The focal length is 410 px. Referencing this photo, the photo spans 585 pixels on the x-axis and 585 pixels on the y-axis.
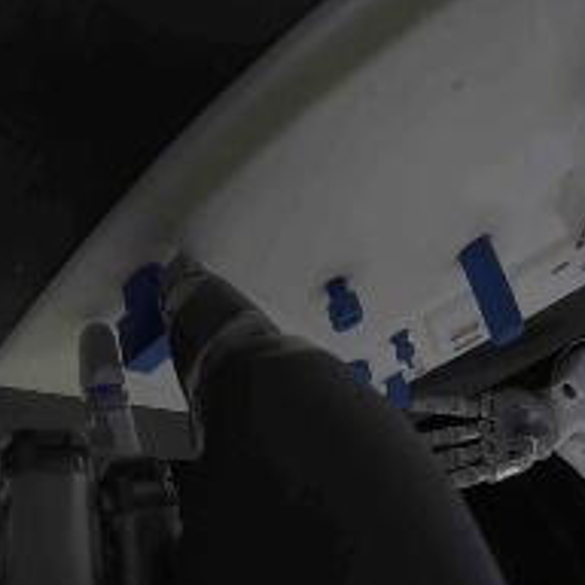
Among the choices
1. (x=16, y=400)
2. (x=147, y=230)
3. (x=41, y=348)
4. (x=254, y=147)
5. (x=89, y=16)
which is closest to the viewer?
(x=89, y=16)

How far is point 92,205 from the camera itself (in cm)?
11.7

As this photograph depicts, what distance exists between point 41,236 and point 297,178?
0.265ft

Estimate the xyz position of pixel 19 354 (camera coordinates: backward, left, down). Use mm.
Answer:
(-144, 112, 17)

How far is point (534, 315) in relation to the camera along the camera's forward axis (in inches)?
17.10

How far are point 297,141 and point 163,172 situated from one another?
3.8 cm

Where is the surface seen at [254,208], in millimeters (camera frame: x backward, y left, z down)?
(-115, 10, -19)

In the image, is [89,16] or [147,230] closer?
[89,16]

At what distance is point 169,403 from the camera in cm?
24.7

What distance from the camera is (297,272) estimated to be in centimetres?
15.1

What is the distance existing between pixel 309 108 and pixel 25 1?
0.066 meters

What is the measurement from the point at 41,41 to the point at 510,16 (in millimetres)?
112

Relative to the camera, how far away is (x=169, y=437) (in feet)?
1.007

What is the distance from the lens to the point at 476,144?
0.428ft

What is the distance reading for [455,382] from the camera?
57.6 centimetres

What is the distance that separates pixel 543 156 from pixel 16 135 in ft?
0.668

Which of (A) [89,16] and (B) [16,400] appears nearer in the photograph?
(A) [89,16]

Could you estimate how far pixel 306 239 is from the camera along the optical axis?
0.137 metres

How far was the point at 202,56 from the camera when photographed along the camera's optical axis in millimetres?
100

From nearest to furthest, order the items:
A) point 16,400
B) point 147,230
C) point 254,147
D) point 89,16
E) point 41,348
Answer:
point 89,16, point 254,147, point 147,230, point 41,348, point 16,400

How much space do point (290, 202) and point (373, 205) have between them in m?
0.031

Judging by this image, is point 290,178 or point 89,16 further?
point 290,178

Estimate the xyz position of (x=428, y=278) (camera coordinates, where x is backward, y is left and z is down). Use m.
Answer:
(-0.198, -0.066, -0.007)
